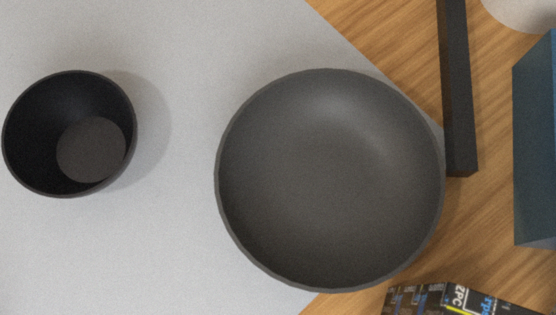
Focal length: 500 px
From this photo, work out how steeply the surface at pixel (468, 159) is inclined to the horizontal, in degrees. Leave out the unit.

0

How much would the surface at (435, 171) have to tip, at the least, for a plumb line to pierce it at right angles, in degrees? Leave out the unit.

72

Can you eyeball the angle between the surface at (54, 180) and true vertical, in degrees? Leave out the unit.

30

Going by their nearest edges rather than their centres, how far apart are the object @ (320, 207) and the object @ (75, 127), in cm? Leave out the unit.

5.3

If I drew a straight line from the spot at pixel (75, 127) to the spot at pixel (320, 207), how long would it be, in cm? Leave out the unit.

18.9

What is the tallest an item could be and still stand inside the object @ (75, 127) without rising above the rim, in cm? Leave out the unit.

3.9

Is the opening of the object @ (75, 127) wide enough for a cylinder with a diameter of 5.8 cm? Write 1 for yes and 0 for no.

1

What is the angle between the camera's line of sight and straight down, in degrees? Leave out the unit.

16

